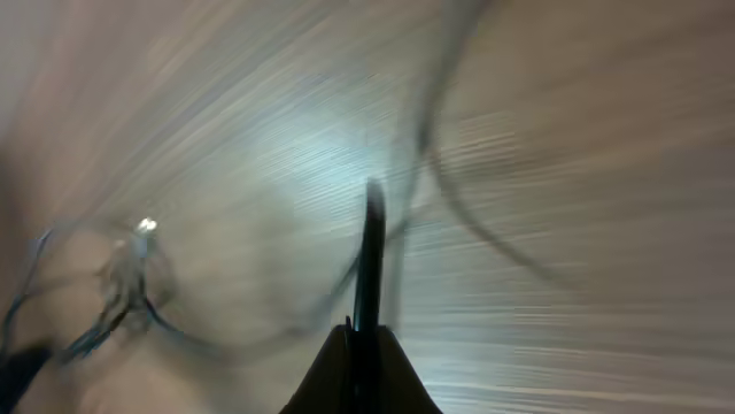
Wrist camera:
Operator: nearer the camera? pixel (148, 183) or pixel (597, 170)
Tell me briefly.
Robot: From the camera's viewpoint, the closer of pixel (148, 183) and pixel (597, 170) is pixel (597, 170).
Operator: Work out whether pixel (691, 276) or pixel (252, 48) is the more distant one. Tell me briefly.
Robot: From the camera's viewpoint, the farther of pixel (691, 276) and pixel (252, 48) is pixel (252, 48).
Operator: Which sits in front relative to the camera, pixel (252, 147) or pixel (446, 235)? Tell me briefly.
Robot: Between pixel (252, 147) and pixel (446, 235), the one that comes first in depth is pixel (446, 235).
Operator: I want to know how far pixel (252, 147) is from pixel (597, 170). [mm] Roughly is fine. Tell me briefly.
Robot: distance from pixel (252, 147) to pixel (597, 170) is roughly 255 millimetres
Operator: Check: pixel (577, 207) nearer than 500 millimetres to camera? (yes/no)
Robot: Yes
